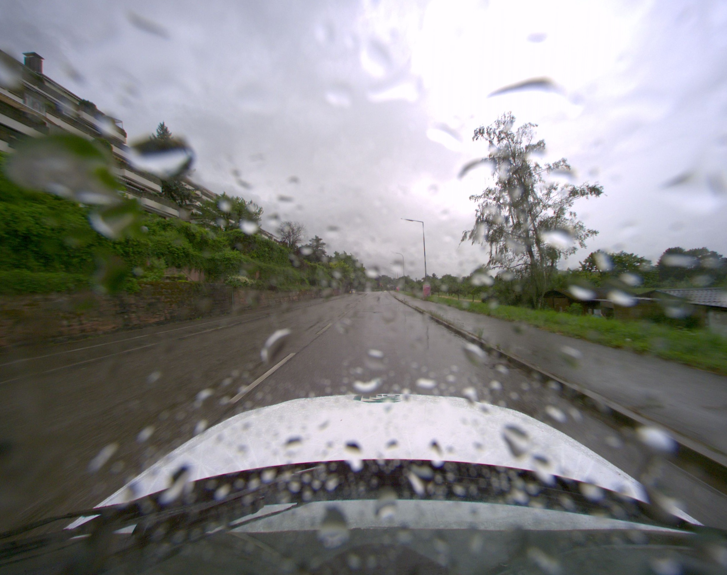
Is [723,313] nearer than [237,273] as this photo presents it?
Yes

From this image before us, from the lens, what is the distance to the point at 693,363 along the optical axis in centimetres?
436

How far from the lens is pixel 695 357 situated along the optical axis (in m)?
4.41

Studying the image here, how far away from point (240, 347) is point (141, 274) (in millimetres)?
8554

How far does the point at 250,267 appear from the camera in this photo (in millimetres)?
22640

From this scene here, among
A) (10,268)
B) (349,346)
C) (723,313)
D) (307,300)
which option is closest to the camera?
(349,346)

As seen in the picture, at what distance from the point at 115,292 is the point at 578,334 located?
49.3 feet

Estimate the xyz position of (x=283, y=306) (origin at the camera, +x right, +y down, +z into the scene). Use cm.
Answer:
(-683, 163, 2447)

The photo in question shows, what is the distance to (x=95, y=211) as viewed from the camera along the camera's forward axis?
34.8 ft

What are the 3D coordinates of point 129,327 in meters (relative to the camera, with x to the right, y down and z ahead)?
(-8.84, 1.48, 11.06)

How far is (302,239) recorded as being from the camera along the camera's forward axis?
3826 centimetres

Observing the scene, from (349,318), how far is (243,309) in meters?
9.62

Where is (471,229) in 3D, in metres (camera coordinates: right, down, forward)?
(8.93, -4.69, 23.14)

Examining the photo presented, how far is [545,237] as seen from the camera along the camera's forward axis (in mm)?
19385

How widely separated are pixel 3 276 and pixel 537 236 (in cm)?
2523

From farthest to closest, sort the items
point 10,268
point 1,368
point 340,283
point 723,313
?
point 340,283 > point 723,313 > point 10,268 > point 1,368

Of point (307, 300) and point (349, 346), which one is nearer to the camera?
point (349, 346)

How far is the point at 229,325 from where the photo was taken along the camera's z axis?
12.5m

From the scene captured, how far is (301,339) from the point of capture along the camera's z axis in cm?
884

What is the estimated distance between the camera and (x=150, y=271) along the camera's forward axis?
13.2 m

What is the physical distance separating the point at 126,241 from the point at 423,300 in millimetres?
23666

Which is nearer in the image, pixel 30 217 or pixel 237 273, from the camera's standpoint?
pixel 30 217

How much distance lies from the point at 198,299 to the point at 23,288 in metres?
7.57
